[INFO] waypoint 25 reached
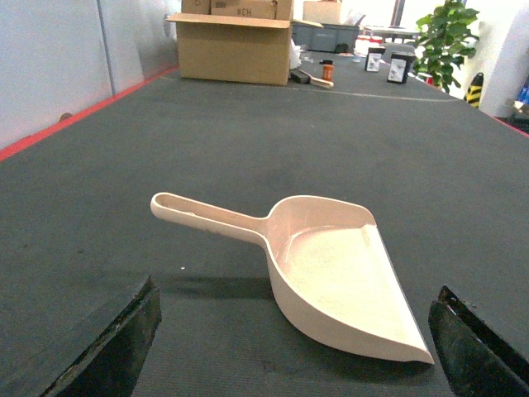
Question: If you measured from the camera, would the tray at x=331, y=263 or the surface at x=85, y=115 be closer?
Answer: tray at x=331, y=263

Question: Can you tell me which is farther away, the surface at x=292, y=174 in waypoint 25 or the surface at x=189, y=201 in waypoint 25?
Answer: surface at x=292, y=174 in waypoint 25

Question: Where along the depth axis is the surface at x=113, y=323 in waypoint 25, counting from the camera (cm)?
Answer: 7.8

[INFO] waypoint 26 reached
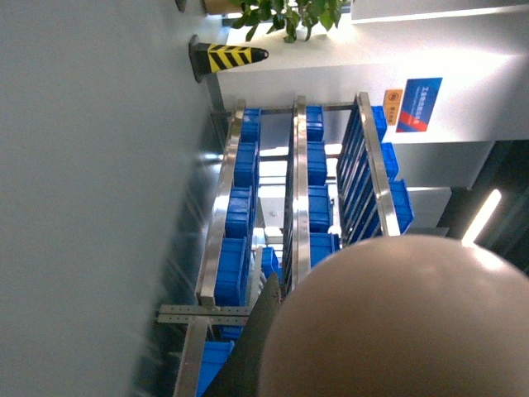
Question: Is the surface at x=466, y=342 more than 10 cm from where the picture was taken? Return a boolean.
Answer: false

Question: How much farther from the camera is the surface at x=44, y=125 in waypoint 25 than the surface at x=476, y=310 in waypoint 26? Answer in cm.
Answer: 75.9

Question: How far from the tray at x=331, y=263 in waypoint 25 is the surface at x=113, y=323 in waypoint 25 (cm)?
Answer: 35.6

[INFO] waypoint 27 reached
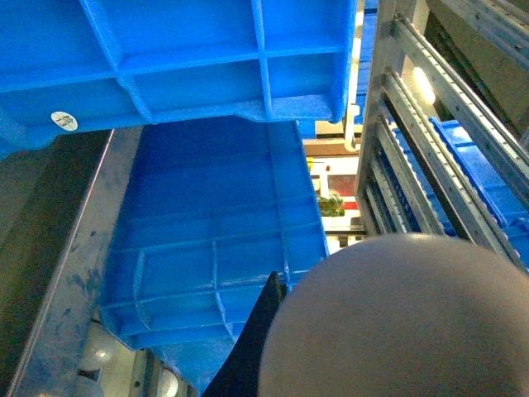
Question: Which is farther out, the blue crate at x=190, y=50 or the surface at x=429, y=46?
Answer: surface at x=429, y=46

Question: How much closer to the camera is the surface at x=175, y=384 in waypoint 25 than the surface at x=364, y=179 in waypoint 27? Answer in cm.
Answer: 102.3

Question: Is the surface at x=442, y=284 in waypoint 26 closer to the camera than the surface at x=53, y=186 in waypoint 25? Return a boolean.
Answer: true

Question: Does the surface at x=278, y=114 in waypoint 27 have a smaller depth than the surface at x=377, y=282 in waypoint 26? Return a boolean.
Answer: false

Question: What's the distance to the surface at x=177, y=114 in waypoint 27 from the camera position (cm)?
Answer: 13.6

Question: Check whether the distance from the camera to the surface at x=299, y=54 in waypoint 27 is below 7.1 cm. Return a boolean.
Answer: false

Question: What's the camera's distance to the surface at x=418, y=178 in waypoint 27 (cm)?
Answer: 95.0

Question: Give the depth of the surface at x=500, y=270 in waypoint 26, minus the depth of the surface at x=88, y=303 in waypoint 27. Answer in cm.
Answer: -11.4

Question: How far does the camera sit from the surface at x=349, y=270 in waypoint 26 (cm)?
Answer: 8.5

